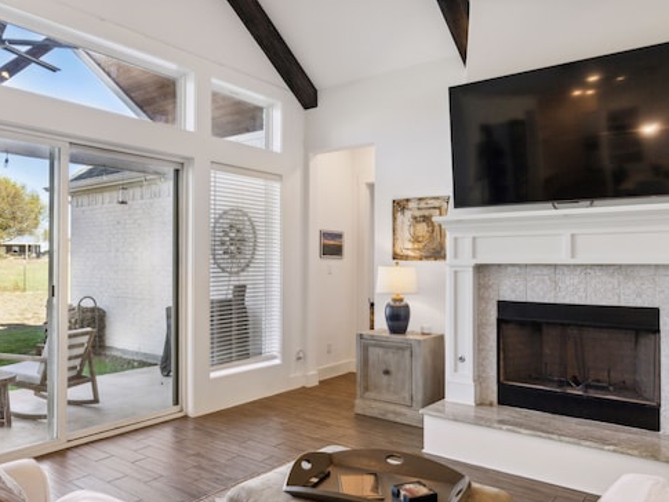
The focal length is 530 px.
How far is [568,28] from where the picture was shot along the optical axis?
3796 millimetres

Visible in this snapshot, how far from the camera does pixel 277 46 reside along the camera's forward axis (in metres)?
5.29

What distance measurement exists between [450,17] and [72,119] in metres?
3.04

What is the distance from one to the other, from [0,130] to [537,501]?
400 centimetres

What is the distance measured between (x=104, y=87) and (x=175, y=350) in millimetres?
2241

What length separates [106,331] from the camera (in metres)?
4.05

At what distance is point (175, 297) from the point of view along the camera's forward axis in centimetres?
457

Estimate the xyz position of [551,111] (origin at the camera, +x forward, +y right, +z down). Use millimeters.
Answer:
(3714, 1472, -954)

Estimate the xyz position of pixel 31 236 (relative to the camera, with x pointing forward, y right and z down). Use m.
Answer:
(3.57, -2.12, -0.10)

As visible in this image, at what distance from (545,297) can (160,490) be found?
287 centimetres

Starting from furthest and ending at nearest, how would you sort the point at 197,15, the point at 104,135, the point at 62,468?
1. the point at 197,15
2. the point at 104,135
3. the point at 62,468

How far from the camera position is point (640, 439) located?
10.7ft

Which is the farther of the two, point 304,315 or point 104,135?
point 304,315

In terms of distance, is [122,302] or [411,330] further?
[411,330]

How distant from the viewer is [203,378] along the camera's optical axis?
4587mm

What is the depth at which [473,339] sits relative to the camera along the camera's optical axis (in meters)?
3.99

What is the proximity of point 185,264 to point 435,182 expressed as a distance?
2.37 m

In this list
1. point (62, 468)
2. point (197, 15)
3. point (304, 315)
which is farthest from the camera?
point (304, 315)

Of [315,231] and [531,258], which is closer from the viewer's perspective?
[531,258]

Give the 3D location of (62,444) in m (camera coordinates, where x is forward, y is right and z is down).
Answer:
(3.64, -1.94, 1.38)

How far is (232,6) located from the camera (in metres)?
4.94

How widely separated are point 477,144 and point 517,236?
77cm

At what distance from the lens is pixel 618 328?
361 centimetres
